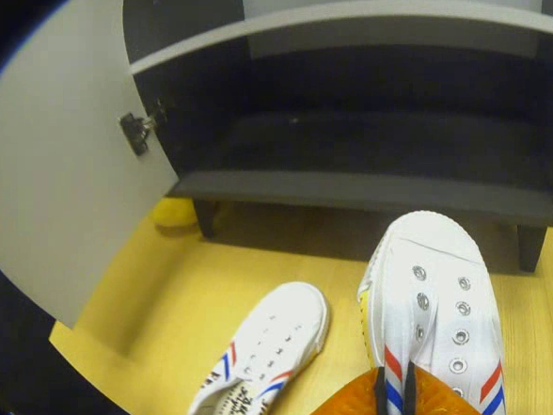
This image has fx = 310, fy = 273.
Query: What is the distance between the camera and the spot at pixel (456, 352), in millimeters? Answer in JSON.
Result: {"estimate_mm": 116}
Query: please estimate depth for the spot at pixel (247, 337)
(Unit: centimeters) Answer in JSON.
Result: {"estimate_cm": 27.3}
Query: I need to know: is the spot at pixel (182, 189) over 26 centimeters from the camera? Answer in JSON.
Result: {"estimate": true}
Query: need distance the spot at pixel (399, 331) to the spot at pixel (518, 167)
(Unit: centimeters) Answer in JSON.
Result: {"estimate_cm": 27.3}
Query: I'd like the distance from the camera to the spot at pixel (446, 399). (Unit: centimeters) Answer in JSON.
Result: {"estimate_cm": 8.1}
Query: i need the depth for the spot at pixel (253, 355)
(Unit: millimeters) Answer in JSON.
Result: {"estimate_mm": 255}
